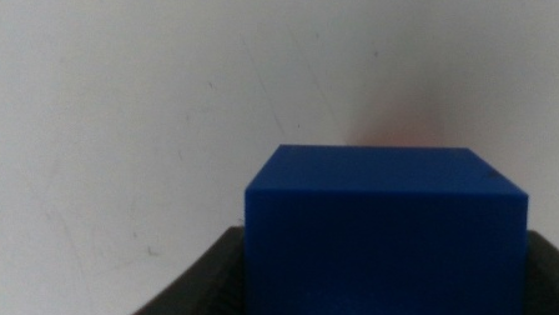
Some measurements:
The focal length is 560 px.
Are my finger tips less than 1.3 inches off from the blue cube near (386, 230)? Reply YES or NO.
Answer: YES
